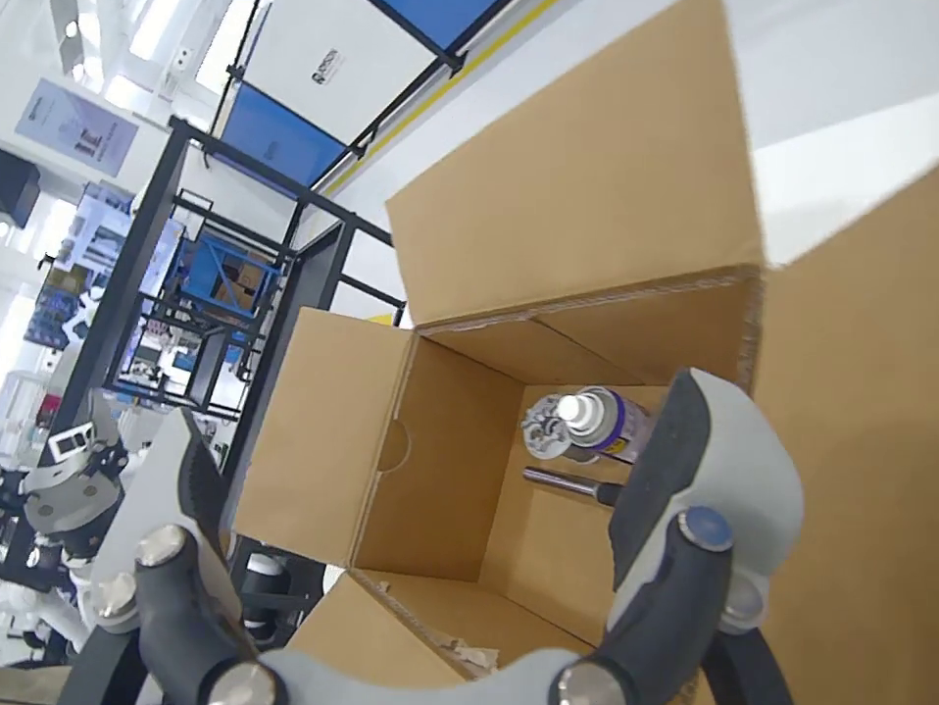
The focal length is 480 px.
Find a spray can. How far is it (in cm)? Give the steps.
Location: (601, 422)
Opposite edges: (591, 450), (611, 391)
Apparent size = √((611 − 591)² + (450 − 391)²) = 62 px
Real size ≈ 4.5 cm
Distance = focal length × real size / apparent size = 480 × 4.5 / 62 = 34.8 cm
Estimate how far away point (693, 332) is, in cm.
28.1
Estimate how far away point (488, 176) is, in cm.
31.7
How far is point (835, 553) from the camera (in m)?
0.16
